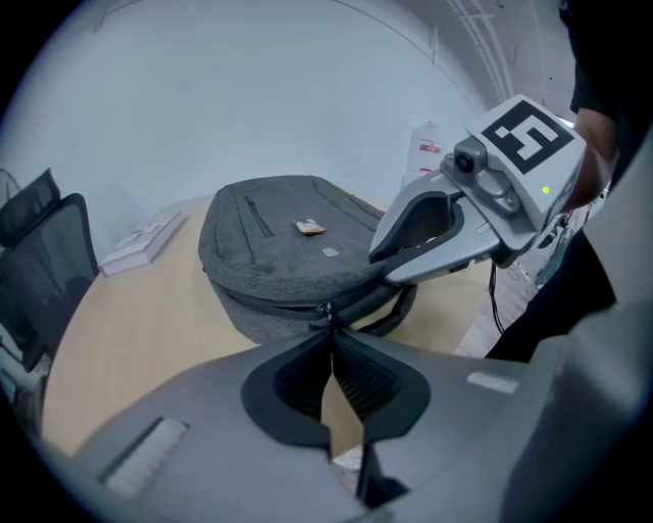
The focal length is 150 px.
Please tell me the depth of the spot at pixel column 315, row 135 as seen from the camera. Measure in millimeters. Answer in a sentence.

The spot at pixel column 315, row 135 is at a depth of 769 millimeters.

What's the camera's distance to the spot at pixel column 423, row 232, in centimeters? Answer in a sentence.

The spot at pixel column 423, row 232 appears at a camera distance of 15 centimeters.

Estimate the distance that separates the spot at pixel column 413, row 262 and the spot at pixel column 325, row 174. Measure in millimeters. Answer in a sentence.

As the crow flies, the spot at pixel column 413, row 262 to the spot at pixel column 325, row 174 is 1010 millimeters.

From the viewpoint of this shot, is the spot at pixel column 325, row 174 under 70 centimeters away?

no

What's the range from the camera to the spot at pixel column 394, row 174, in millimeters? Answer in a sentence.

The distance from the camera to the spot at pixel column 394, row 174 is 1243 millimeters.

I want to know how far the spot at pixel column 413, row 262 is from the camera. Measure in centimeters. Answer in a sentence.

Relative to the camera, the spot at pixel column 413, row 262 sits at a depth of 11 centimeters.

